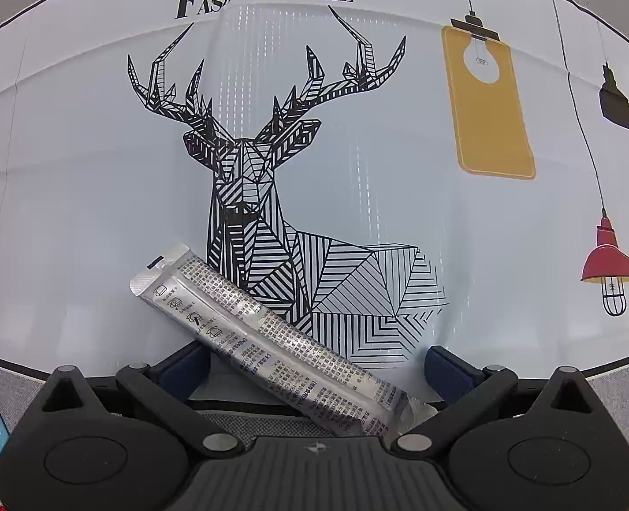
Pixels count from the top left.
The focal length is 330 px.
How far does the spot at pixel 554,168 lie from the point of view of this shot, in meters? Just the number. 0.173
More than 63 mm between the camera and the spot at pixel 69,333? Yes
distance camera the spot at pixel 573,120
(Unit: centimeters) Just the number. 17.8
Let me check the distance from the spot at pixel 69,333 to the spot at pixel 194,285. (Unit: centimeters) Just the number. 8.8
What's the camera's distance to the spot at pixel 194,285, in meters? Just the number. 0.133
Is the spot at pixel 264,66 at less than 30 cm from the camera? Yes
